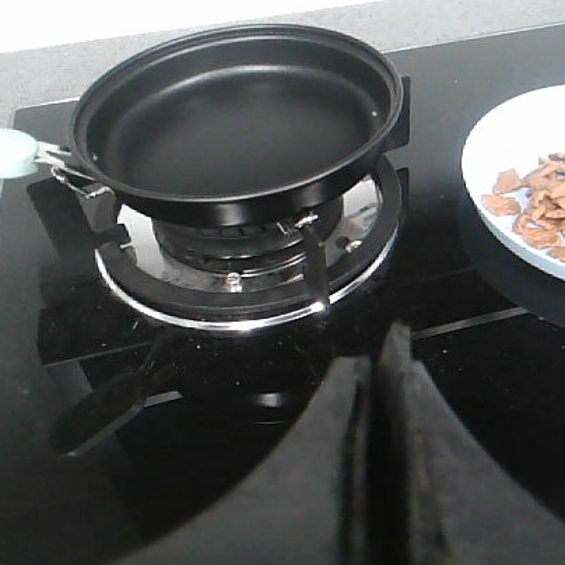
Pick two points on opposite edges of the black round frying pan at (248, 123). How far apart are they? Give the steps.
True span ≈ 16.2 cm
Edges: (70, 143), (405, 108)
Span in pixels = √((405 − 70)² + (143 − 108)²) = 337 px
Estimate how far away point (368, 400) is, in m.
0.109
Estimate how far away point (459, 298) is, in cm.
36.4
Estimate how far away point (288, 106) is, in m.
0.385
